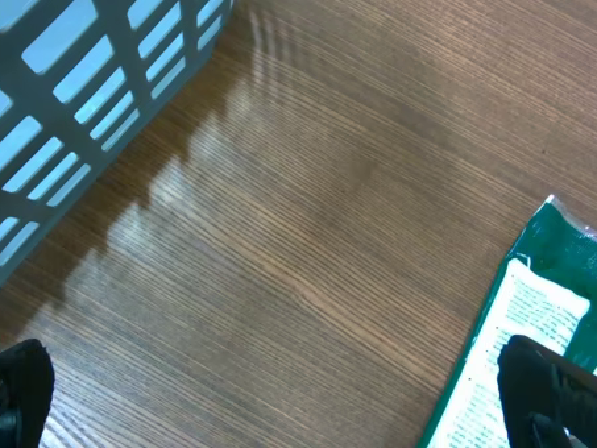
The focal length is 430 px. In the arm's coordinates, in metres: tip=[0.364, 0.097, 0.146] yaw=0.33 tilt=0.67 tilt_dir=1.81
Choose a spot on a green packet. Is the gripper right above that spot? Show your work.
Green packet: at (579, 297)
Spot straight below the gripper: (255, 325)
Offset right in the image ~ 0.196 m
Offset up in the image ~ 0.017 m
Image right, in the arm's axes = (cos(yaw), sin(yaw)) = (cos(0.33), sin(0.33)) = (0.946, 0.324)
Image up, in the arm's axes = (-sin(yaw), cos(yaw)) = (-0.324, 0.946)
Move = offset right * image right + offset up * image up = 0.196 * (0.946, 0.324) + 0.017 * (-0.324, 0.946) = (0.180, 0.080) m
Goal = tip + move = (0.364, 0.097) + (0.180, 0.080) = (0.544, 0.177) m
Distance to move = sqrt(0.180**2 + 0.080**2) = 0.197 m
Lined up (within 0.02 m)? 0.197 >= 0.02, so no
